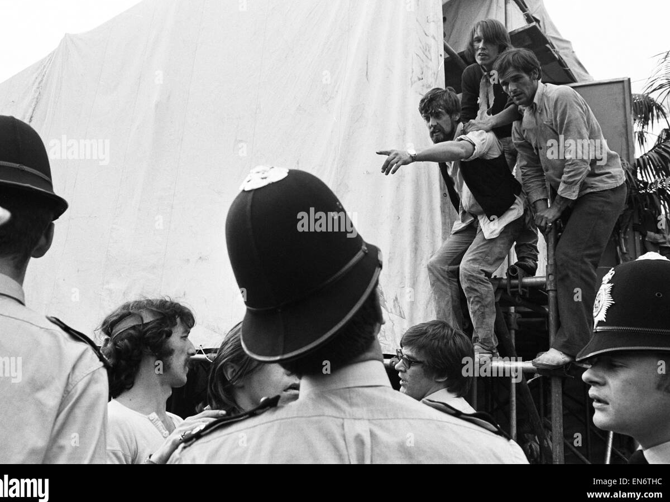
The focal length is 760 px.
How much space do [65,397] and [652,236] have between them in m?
5.94

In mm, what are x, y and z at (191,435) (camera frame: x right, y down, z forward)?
(-289, 371, 1524)

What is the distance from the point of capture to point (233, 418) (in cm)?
147

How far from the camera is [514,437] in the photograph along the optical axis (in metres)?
4.94

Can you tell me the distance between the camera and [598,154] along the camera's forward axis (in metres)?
4.25

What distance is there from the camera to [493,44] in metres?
4.74

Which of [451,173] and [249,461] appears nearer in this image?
[249,461]

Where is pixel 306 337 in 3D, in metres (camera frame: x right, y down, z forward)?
(-0.05, 0.16, 1.39)

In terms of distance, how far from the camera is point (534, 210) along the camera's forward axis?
14.5ft

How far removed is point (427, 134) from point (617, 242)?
6.11 feet

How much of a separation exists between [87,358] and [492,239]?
127 inches

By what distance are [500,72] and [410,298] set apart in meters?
1.61

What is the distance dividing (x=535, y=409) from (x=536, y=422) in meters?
0.09

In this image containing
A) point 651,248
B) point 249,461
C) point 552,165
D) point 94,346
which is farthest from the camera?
point 651,248

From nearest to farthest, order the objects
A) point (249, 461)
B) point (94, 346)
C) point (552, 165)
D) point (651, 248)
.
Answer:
point (249, 461) < point (94, 346) < point (552, 165) < point (651, 248)

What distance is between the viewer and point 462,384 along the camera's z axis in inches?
120

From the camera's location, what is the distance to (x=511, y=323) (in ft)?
16.8

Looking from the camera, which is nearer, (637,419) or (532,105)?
(637,419)

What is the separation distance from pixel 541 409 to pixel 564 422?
2.18 metres

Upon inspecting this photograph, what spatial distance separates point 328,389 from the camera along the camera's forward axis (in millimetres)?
1406

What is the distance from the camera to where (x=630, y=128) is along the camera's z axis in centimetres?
539

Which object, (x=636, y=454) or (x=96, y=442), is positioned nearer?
(x=96, y=442)

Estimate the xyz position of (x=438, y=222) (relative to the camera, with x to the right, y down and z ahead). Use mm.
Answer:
(708, -198, 5226)
